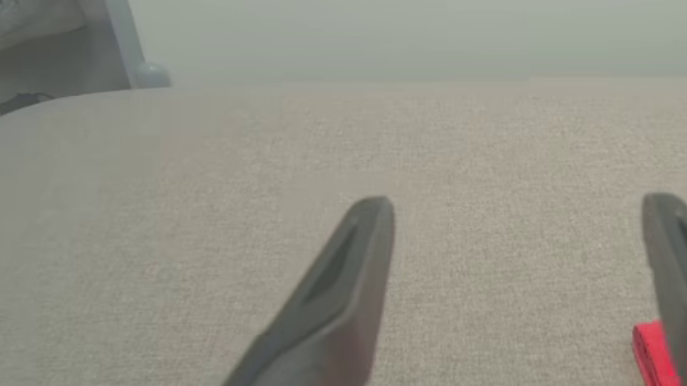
Please report the distance between the lens and pixel (x=343, y=331).
=> Approximately 8.0 centimeters
What depth does the camera see pixel (x=285, y=136) at?
=> Approximately 45.2 centimeters
What's the distance from my viewpoint to pixel (x=521, y=315)?
=> Approximately 29.0 centimeters
